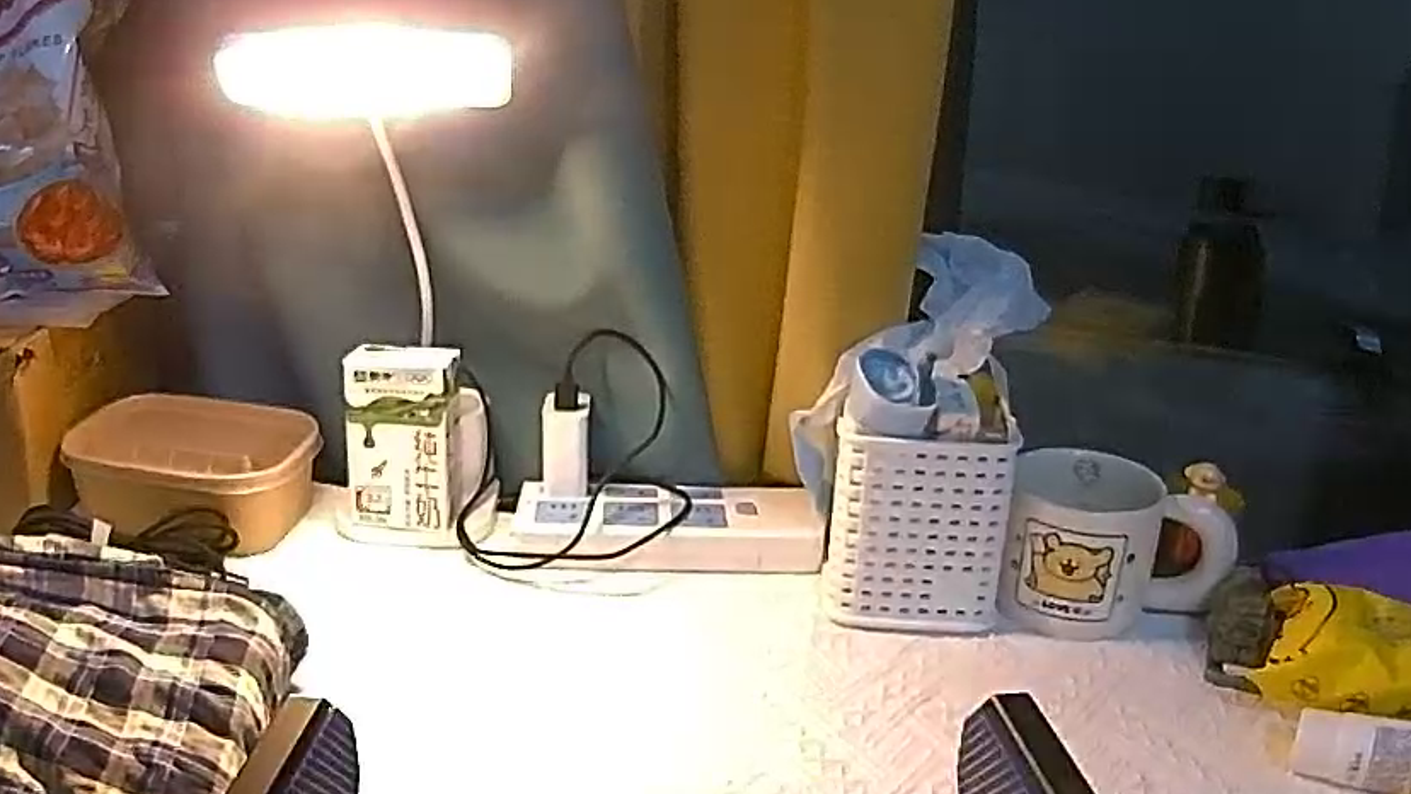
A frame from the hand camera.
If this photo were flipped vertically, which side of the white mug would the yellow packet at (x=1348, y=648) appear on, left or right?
Right.
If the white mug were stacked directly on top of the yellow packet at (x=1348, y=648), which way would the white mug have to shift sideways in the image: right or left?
Right.
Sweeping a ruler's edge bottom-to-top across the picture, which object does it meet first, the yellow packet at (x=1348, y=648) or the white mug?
The yellow packet.
